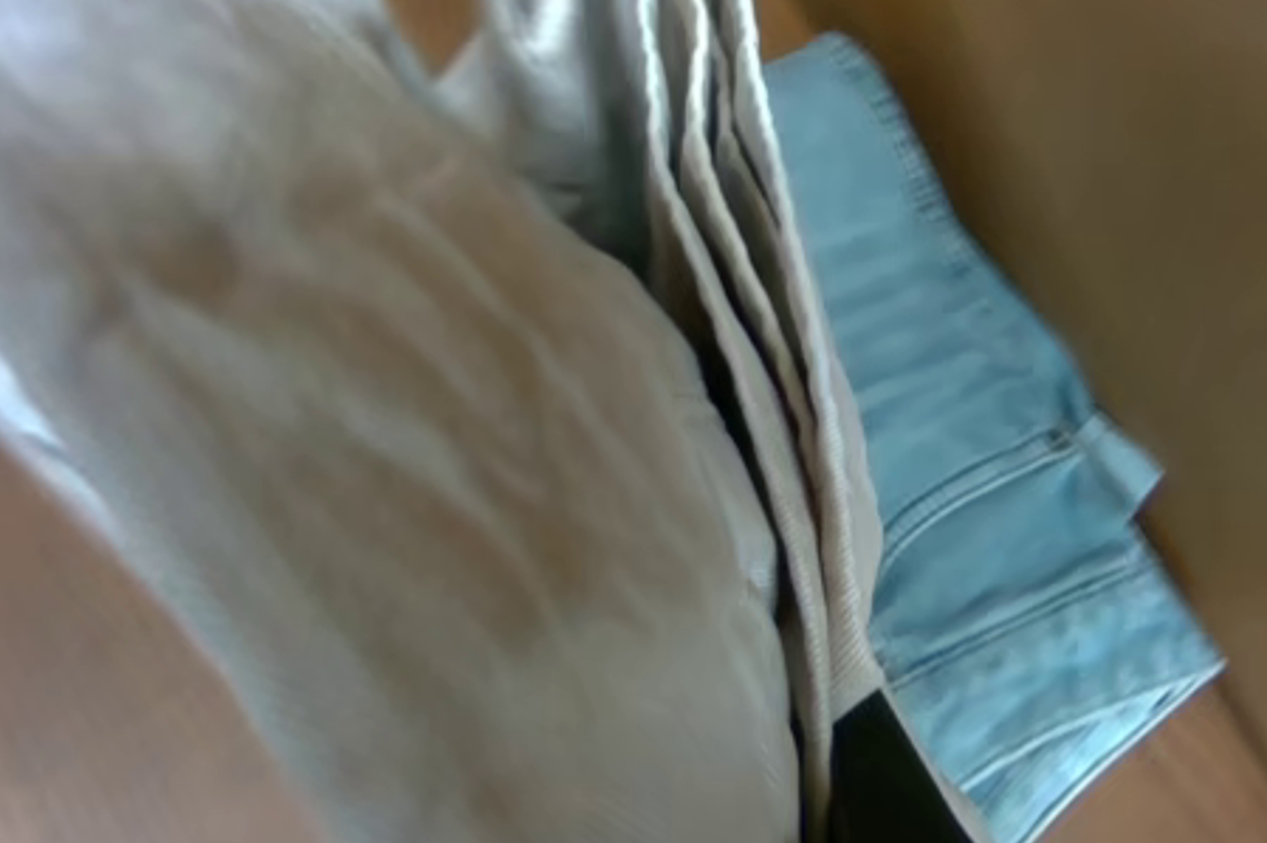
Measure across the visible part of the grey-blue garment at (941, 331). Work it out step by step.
Real size ≈ 29.2 cm
Endpoints: (846, 42), (1089, 781)
Apparent size = √((1089 - 846)² + (781 - 42)²) = 778 px
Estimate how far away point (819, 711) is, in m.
0.08
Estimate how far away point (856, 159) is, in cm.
36.8
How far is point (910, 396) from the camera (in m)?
0.34
